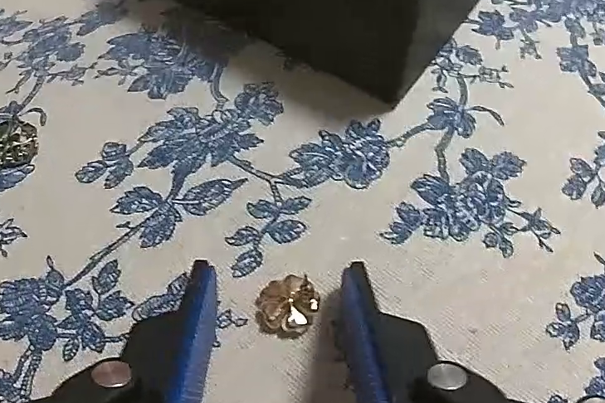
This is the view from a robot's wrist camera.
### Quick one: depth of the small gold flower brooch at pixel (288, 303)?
Around 13 cm.

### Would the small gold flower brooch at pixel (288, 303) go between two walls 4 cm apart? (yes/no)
Yes.

